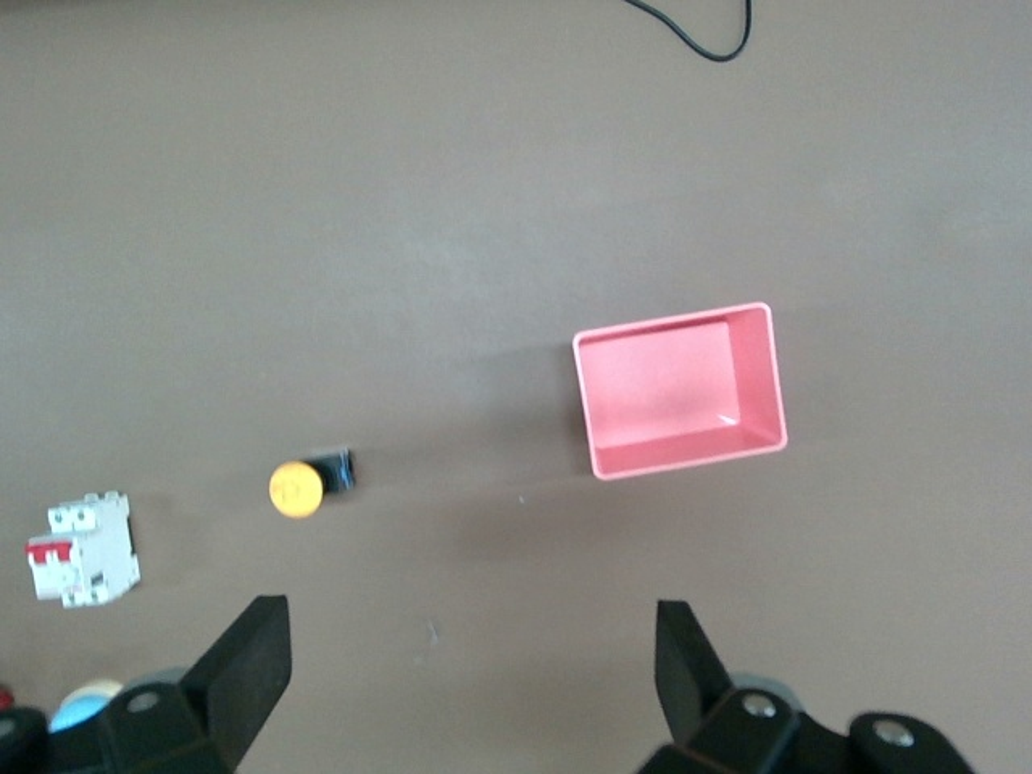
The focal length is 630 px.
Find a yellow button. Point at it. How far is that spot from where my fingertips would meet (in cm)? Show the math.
Where the fingertips would meet: pixel (478, 616), depth: about 16.4 cm
Yellow button: pixel (295, 484), depth: about 43.4 cm
Ahead = object depth - fingertip depth = 43.4 - 16.4 = 27.0 cm
Right of the fingertips: about -14.5 cm
Down from the fingertips: about 0.7 cm
Straight-line distance = sqrt(ahead^2 + right^2 + down^2) = sqrt(27.0^2 + (-14.5)^2 + 0.7^2) = 30.7 cm
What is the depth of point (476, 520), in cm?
52.3
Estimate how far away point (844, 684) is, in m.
0.54
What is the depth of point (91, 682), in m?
0.53
